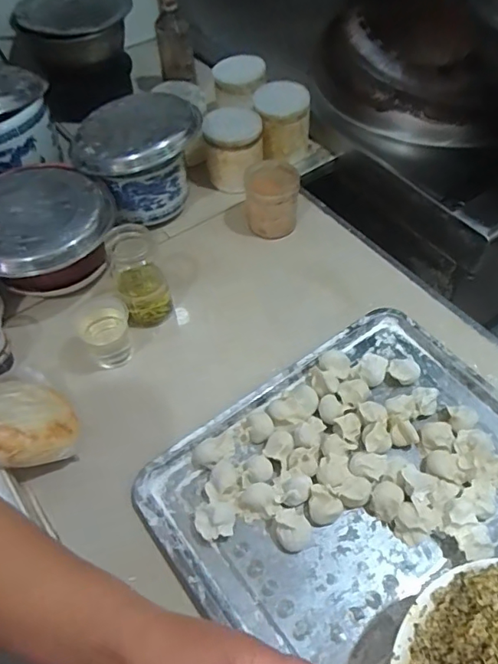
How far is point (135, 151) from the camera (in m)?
0.736
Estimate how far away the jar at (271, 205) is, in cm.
81.3
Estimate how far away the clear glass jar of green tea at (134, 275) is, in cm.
68.4
